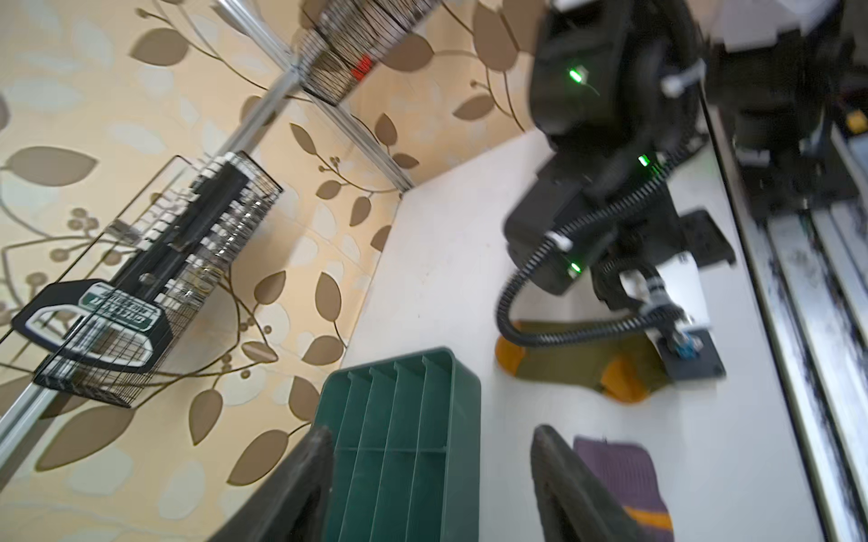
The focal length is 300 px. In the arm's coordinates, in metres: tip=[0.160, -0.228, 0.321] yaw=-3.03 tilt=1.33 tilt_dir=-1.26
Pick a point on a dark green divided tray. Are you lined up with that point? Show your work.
Dark green divided tray: at (464, 375)
Where the gripper would land if lowered straight down: below the picture
Error right in the picture ≈ -0.140 m
Error up in the picture ≈ 0.169 m
Picture right, in the arm's axes = (cos(yaw), sin(yaw)) = (cos(-3.03), sin(-3.03)) = (-0.994, -0.111)
Picture up, in the arm's axes = (-sin(yaw), cos(yaw)) = (0.111, -0.994)
Move = error right * picture right + error up * picture up = -0.140 * (-0.994, -0.111) + 0.169 * (0.111, -0.994) = (0.158, -0.152) m
Target = tip + move = (0.160, -0.228) + (0.158, -0.152) = (0.318, -0.380) m
Length of the move = sqrt(0.158^2 + (-0.152)^2) = 0.219 m
Lined up (within 0.02 m)? 0.219 >= 0.02, so no
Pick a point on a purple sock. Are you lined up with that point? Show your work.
Purple sock: at (615, 473)
Where the gripper would land if lowered straight down: below the picture
Error right in the picture ≈ -0.005 m
Error up in the picture ≈ 0.047 m
Picture right, in the arm's axes = (cos(yaw), sin(yaw)) = (cos(-3.03), sin(-3.03)) = (-0.994, -0.111)
Picture up, in the arm's axes = (-sin(yaw), cos(yaw)) = (0.111, -0.994)
Move = error right * picture right + error up * picture up = -0.005 * (-0.994, -0.111) + 0.047 * (0.111, -0.994) = (0.010, -0.046) m
Target = tip + move = (0.160, -0.228) + (0.010, -0.046) = (0.170, -0.274) m
Length of the move = sqrt(0.010^2 + (-0.046)^2) = 0.047 m
Lined up (within 0.02 m)? 0.047 >= 0.02, so no
